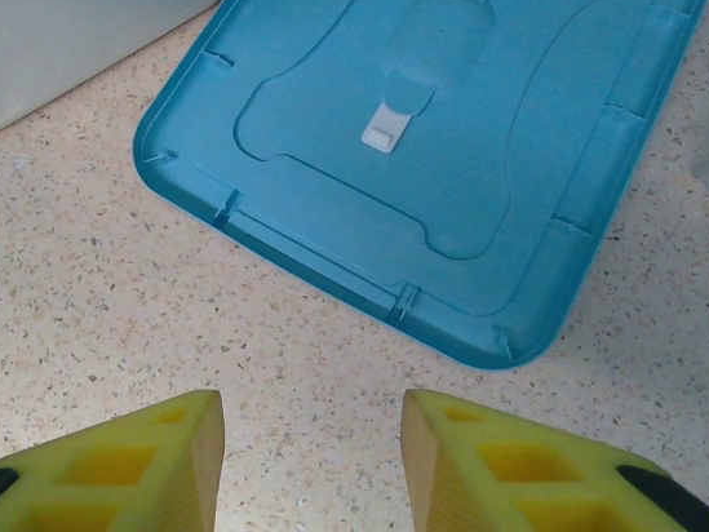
Input: Sighting down the gripper, is the blue lid within 3cm of that line?
Output: No
Input: Along the approach axis only, how far from the fingertips to the blue lid?
Output: Approx. 21.8cm
